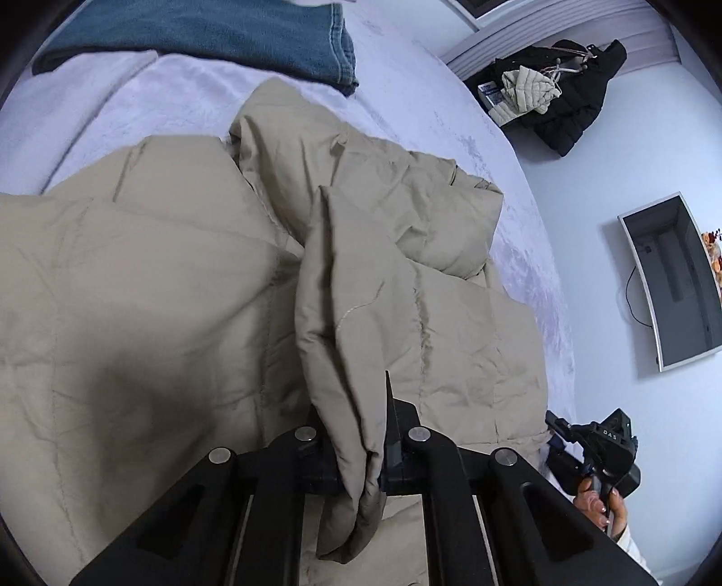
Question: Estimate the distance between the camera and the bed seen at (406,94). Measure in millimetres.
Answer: 401 millimeters

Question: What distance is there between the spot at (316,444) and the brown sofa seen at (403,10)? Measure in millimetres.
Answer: I can't see the brown sofa here.

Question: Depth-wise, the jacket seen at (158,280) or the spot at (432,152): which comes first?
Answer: the jacket seen at (158,280)

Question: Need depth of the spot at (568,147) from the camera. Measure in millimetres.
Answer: 1066 millimeters

